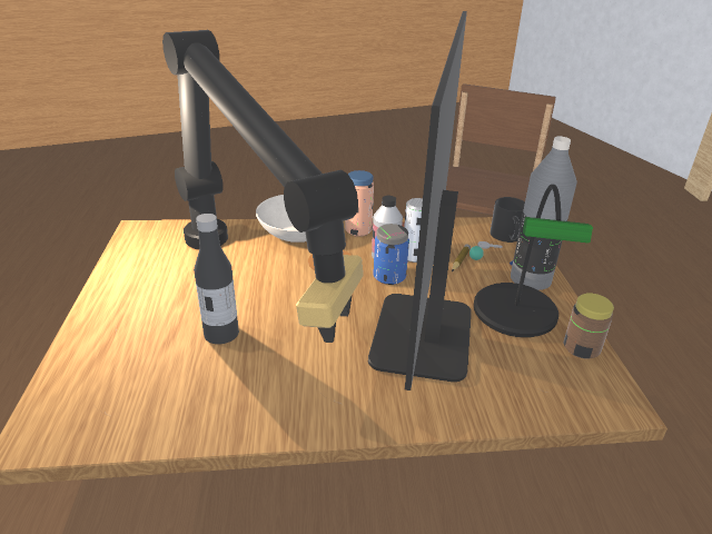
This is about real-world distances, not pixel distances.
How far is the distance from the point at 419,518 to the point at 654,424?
99.1 cm

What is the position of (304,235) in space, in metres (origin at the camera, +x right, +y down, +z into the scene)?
(-0.111, -0.069, 1.248)

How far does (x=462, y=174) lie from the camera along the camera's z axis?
2.675m

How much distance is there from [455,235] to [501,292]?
0.265 metres

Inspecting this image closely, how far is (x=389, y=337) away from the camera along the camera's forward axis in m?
1.013

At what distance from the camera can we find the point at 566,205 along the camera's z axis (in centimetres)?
106.6

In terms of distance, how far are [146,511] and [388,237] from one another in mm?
1172

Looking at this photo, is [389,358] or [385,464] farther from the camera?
[385,464]

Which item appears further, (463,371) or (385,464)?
(385,464)

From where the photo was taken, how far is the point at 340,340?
3.342 feet

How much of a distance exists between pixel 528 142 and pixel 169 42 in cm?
193.0

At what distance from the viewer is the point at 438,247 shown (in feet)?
2.948

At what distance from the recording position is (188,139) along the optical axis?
1132 millimetres

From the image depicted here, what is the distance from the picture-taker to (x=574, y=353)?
0.986 metres

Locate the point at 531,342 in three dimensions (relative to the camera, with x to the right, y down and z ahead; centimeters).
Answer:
(32.1, 13.8, 102.4)

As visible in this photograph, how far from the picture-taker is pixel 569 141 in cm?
102.4

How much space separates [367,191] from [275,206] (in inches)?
9.42

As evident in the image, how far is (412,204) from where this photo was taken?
1.186 meters

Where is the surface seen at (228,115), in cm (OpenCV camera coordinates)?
(-19.8, -23.6, 90.3)

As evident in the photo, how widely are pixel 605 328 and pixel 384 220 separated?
19.00 inches
